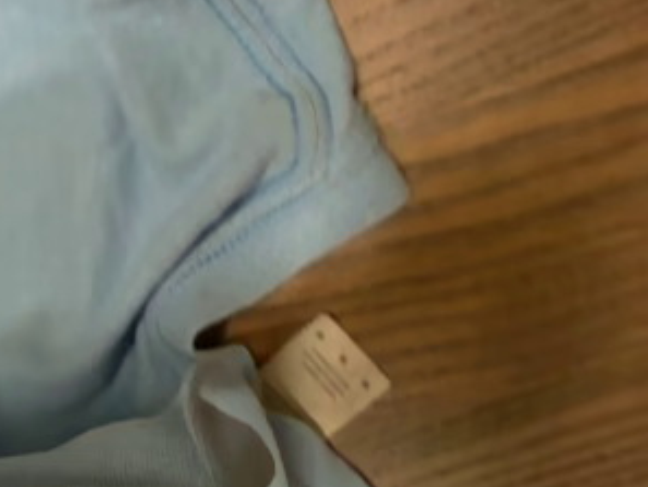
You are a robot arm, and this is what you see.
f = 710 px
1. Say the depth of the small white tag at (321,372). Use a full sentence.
The estimated depth of the small white tag at (321,372) from the camera is 19.0 centimetres.
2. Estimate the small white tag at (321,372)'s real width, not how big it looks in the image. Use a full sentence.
For the small white tag at (321,372), the width is 2.7 centimetres.
